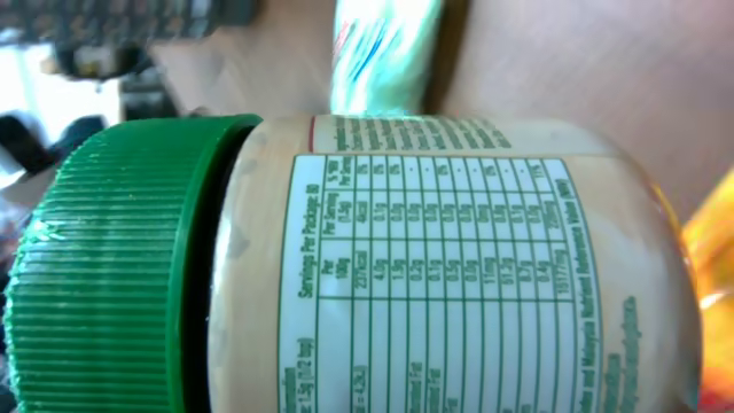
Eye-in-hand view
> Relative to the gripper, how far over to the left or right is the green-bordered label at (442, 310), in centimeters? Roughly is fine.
right by 1 cm
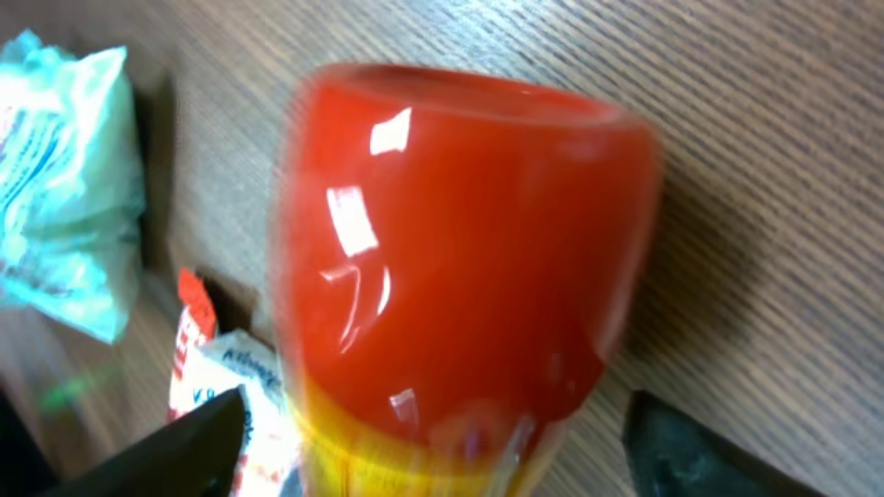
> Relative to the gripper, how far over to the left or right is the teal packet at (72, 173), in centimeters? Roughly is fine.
left by 14 cm
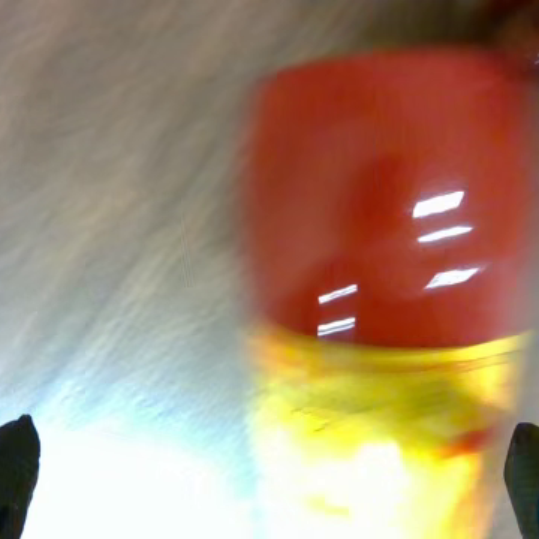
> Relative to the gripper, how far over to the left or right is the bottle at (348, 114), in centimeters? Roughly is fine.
right by 2 cm
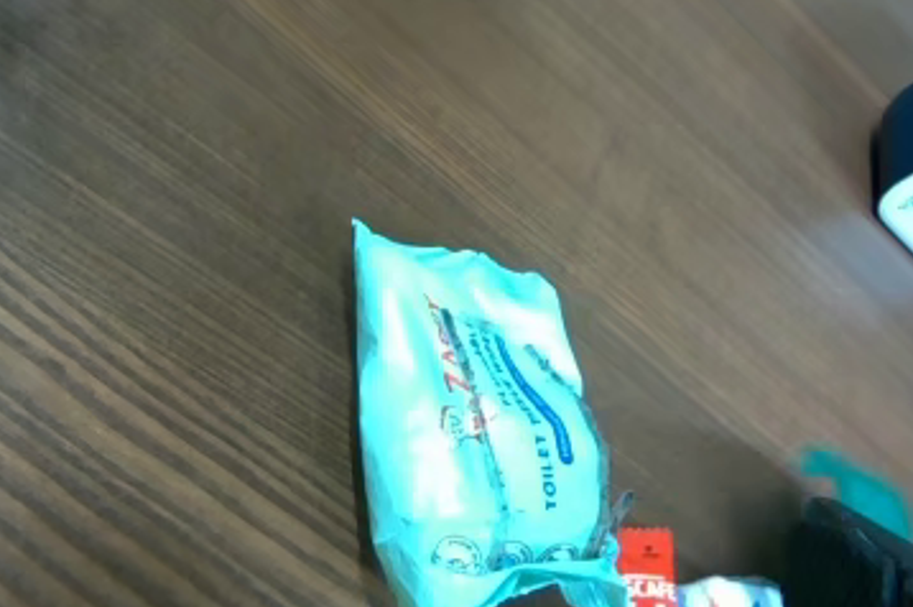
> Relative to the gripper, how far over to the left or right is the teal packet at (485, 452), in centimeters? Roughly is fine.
right by 3 cm
